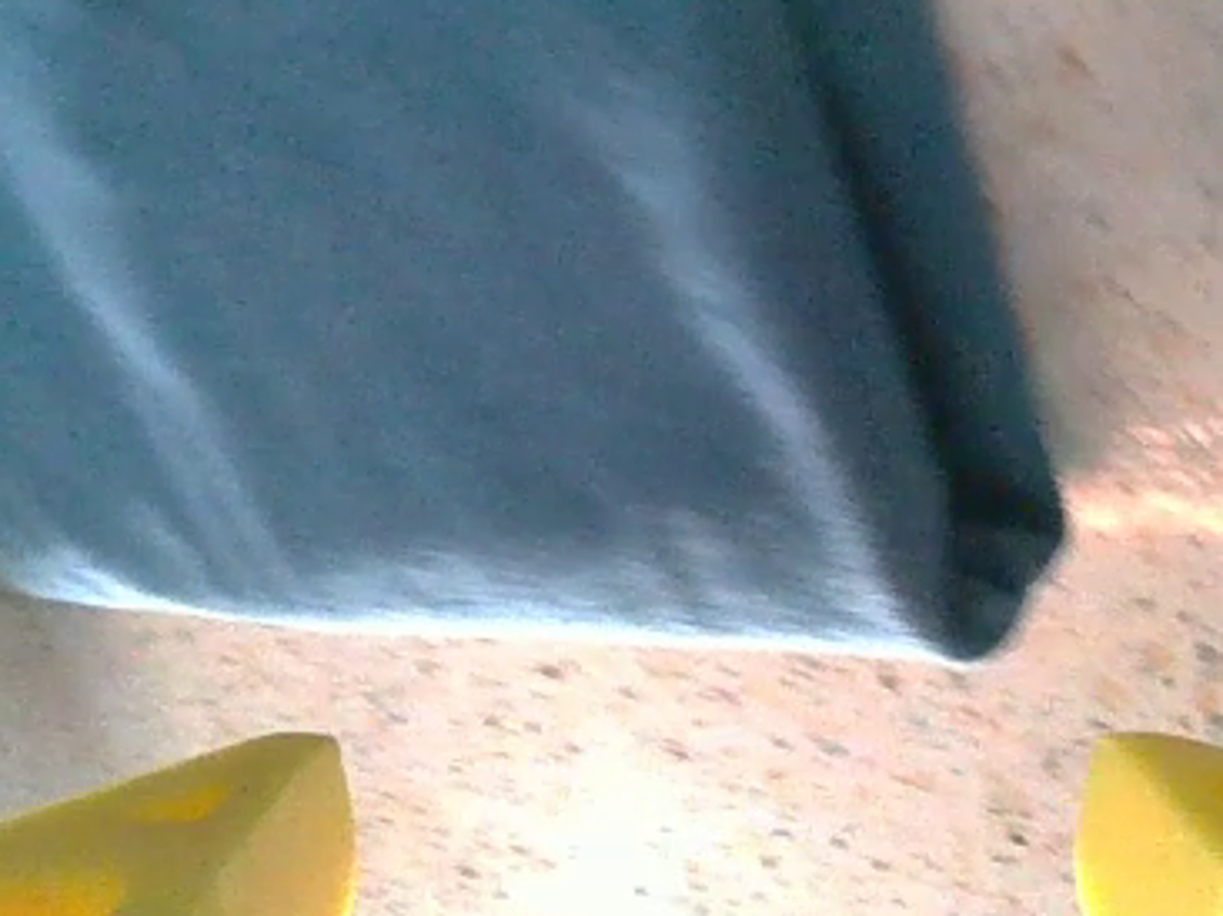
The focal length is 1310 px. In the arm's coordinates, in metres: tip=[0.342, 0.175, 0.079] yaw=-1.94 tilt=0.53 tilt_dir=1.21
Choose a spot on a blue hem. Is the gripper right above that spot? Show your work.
Blue hem: at (459, 162)
Going straight down, the gripper lands at: (1003, 408)
Gap right in the image ≈ -0.060 m
Gap up in the image ≈ 0.023 m
Image right, in the arm's axes = (cos(yaw), sin(yaw)) = (cos(-1.94), sin(-1.94)) = (-0.361, -0.933)
Image up, in the arm's axes = (-sin(yaw), cos(yaw)) = (0.933, -0.361)
Move = gap right · image right + gap up · image up = -0.060 · (-0.361, -0.933) + 0.023 · (0.933, -0.361) = (0.043, 0.048) m
New position = tip + move = (0.342, 0.175) + (0.043, 0.048) = (0.385, 0.223) m
Distance to move = √(0.043² + 0.048²) = 0.064 m
Lined up (within 0.02 m)? 0.064 ≥ 0.02, so no
